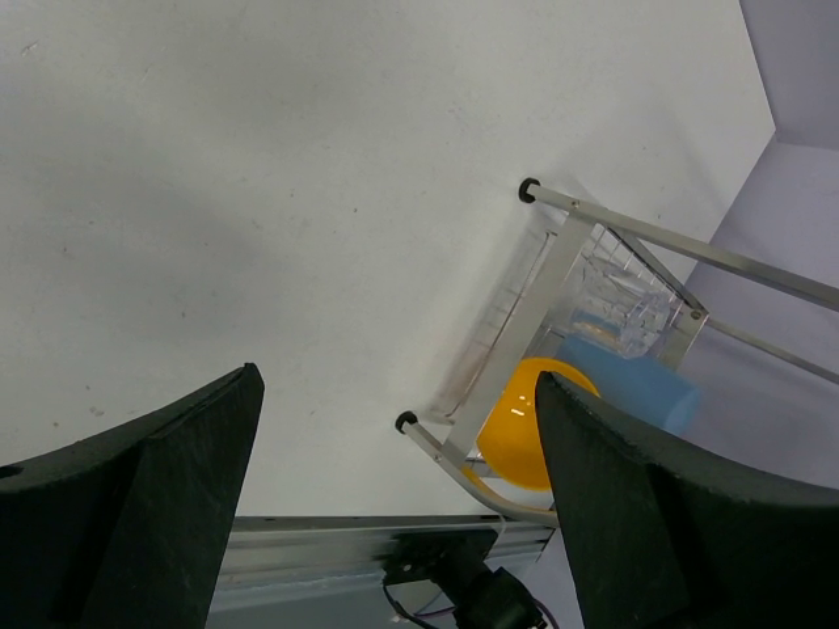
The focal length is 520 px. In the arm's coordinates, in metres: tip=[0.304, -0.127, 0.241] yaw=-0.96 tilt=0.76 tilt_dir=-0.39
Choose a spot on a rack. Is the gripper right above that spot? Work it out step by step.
Rack: pixel (572, 228)
Where the gripper would land: (174, 201)
Gap right in the picture: about 0.309 m
Gap up in the picture: about -0.061 m
Picture right, in the arm's axes = (cos(yaw), sin(yaw)) = (cos(-0.96), sin(-0.96)) = (0.574, -0.819)
Picture up, in the arm's axes = (-sin(yaw), cos(yaw)) = (0.819, 0.574)
Move = gap right * picture right + gap up * picture up = 0.309 * (0.574, -0.819) + (-0.061) * (0.819, 0.574) = (0.127, -0.288) m
Target = tip + move = (0.304, -0.127) + (0.127, -0.288) = (0.431, -0.415) m
Length of the move = sqrt(0.127^2 + (-0.288)^2) = 0.315 m
Lined up (within 0.02 m)? 0.315 >= 0.02, so no
